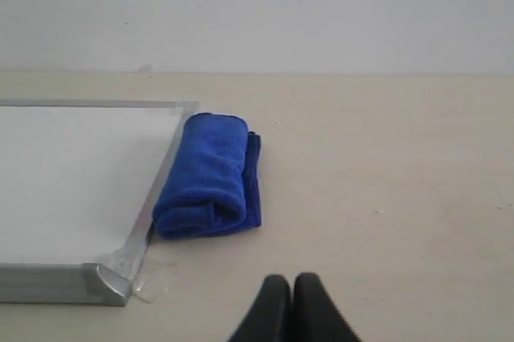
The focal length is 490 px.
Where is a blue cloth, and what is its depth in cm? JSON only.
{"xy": [206, 174], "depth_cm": 40.6}
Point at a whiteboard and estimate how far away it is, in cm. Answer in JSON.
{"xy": [63, 183], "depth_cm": 45.7}
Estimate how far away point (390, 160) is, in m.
0.490
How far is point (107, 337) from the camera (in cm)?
32.2
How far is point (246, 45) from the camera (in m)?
0.640
